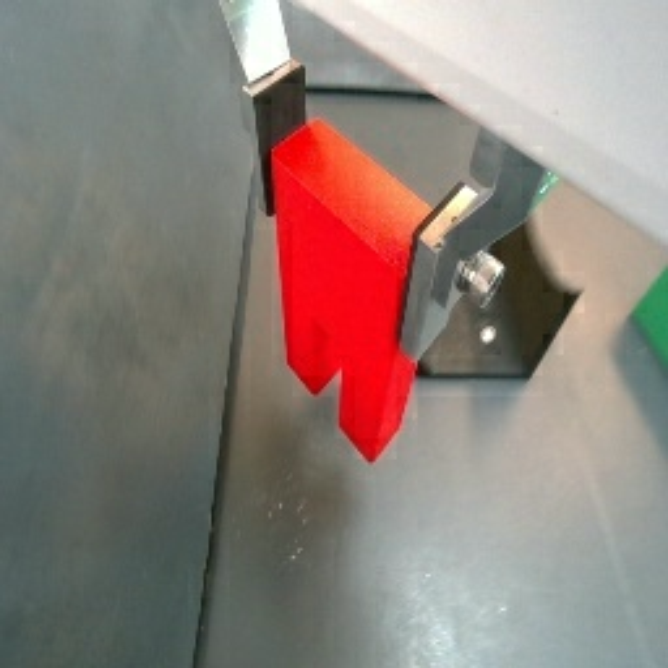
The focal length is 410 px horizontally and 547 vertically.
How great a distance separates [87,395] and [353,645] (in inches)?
6.96

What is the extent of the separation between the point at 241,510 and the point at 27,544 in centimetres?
11.3

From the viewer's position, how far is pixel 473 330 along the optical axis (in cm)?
31.7

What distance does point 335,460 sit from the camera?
27.4cm

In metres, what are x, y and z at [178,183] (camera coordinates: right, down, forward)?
(-0.114, -0.087, 0.314)

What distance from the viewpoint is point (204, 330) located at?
286 mm

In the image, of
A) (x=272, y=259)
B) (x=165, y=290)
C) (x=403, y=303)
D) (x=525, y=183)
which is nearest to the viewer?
(x=525, y=183)

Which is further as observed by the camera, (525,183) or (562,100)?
(525,183)

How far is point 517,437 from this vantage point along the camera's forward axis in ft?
0.93

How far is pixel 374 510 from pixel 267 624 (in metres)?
0.08

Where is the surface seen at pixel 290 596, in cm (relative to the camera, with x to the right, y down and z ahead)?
(-2.1, 11.5, 23.6)

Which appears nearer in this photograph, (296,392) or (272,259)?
(296,392)

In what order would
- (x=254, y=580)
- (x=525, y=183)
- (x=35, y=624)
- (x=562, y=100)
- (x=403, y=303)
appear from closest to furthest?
(x=562, y=100)
(x=525, y=183)
(x=403, y=303)
(x=35, y=624)
(x=254, y=580)

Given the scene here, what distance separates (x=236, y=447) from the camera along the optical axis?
0.28 meters

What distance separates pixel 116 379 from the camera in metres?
0.23

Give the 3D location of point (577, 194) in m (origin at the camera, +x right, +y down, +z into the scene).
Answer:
(0.253, -0.105, 0.405)

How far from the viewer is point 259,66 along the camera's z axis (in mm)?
139

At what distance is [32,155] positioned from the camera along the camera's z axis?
233 millimetres

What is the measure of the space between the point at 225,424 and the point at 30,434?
0.387ft

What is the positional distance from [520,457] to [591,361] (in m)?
0.10

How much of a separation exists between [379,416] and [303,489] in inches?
4.31

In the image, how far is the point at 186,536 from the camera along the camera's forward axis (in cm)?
22.9

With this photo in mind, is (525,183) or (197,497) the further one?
(197,497)
